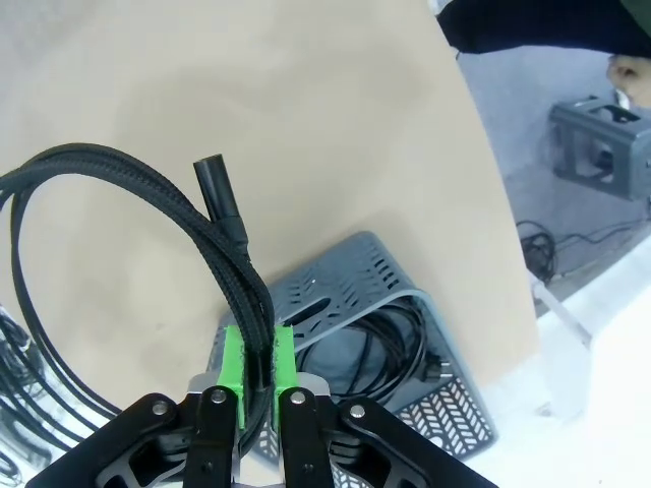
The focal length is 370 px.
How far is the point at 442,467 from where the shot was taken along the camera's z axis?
7.5 centimetres

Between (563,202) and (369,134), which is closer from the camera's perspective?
(369,134)

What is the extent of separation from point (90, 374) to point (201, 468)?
45.9 centimetres

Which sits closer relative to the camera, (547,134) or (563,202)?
(547,134)

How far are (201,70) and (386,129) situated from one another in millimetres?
174

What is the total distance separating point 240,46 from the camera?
27.5cm

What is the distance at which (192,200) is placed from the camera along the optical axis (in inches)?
13.03

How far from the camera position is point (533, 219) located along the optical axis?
138.4 centimetres

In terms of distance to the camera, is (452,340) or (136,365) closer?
(452,340)

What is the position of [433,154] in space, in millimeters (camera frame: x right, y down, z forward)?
(106, -97, 343)

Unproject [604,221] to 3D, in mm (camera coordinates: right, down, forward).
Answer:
(1357, -157, 1436)

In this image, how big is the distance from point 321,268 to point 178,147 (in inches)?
6.89

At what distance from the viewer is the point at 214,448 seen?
0.077 metres

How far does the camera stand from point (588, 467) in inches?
36.93

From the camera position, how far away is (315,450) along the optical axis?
79mm

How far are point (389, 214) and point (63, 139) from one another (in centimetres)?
33.3

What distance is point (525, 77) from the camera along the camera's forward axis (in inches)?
43.63
